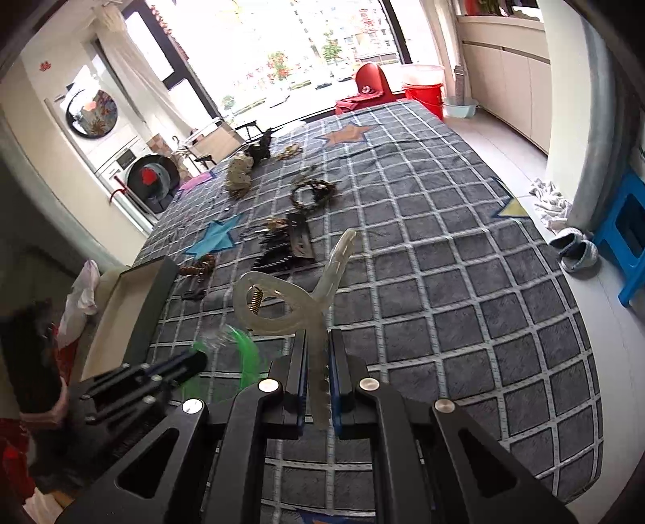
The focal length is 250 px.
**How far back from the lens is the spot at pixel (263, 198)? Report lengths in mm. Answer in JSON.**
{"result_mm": 403}

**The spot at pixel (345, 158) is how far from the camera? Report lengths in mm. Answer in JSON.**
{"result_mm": 389}

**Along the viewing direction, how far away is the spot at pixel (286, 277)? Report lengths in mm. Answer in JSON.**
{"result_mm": 272}

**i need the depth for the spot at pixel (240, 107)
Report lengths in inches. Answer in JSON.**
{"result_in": 70.6}

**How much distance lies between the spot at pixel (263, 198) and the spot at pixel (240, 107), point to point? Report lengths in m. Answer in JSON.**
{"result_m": 2.051}

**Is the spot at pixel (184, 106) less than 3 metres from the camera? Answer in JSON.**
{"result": true}

